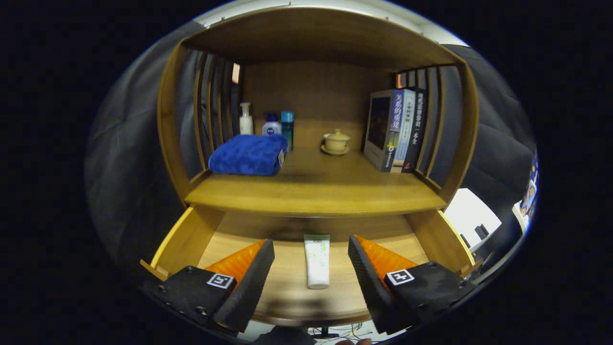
Q: Locate a blue-capped bottle with one point. It may not be in the frame, in which case answer 'NOT_FOUND'.
A: [272, 125]
Q: Tell me the distance from the viewpoint to the spot at [304, 212]. (Unit: centimeters) A rough figure will do.
A: 24cm
Q: How far is the spot at [327, 69] from the spot at [296, 148]? (Unit: centimeters) A rough figure will do.
A: 35cm
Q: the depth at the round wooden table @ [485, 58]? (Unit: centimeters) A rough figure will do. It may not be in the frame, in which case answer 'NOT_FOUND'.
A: NOT_FOUND
Q: At which pixel can you see a folded blue towel, and how far away, in centimeters? It may not be in the frame, in which case answer 'NOT_FOUND'.
A: [249, 154], 33cm
